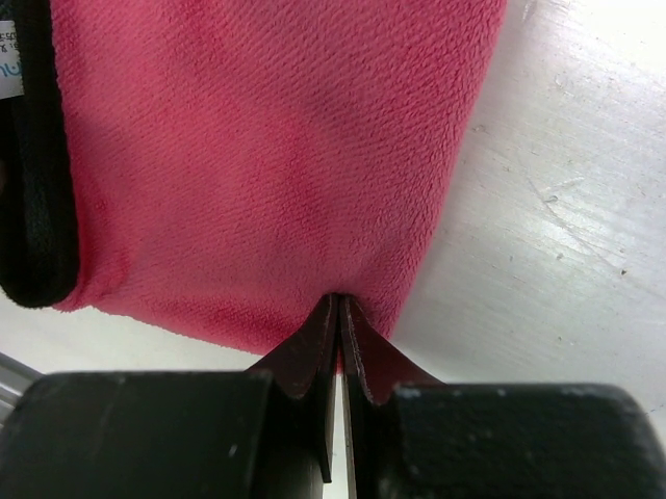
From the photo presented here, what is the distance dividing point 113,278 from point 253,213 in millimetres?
63

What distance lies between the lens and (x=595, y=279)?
12.4 centimetres

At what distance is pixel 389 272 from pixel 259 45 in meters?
0.075

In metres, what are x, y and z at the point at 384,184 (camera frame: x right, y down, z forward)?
(0.012, -0.020, 0.117)

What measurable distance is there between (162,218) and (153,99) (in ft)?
0.126

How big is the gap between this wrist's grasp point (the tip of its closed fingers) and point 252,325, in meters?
0.032

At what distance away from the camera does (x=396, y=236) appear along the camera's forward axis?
0.123 meters

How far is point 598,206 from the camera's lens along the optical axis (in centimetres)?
11.5

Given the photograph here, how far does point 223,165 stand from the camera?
0.412 feet

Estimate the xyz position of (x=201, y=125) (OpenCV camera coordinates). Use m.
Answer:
(-0.042, -0.039, 0.121)

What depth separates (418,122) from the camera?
0.108 metres

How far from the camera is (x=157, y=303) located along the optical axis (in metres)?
0.153

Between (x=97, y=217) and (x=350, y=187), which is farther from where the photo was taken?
(x=97, y=217)

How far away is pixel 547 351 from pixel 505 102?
0.085 metres

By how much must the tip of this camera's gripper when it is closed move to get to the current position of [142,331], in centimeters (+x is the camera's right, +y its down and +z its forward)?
(-9.3, 1.8, 4.4)

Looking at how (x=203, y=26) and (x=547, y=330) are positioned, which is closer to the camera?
(x=203, y=26)

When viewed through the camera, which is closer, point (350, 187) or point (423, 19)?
point (423, 19)

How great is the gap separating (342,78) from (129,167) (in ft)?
0.251

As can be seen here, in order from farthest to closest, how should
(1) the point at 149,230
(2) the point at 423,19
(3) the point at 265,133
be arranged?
(1) the point at 149,230
(3) the point at 265,133
(2) the point at 423,19

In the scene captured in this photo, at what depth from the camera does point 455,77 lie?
0.334 ft

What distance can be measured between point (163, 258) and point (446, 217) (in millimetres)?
98

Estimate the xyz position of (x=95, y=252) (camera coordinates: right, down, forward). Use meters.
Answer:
(-0.088, -0.001, 0.145)

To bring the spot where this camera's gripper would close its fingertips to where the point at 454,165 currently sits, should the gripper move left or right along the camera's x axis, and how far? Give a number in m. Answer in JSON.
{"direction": "right", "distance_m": 0.033}

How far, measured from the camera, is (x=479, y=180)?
0.395 ft

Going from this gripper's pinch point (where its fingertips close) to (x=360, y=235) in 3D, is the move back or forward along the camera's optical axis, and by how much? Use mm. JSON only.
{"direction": "back", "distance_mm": 25}

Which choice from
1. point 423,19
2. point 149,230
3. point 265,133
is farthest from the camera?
point 149,230

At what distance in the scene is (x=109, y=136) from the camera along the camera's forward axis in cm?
12.9
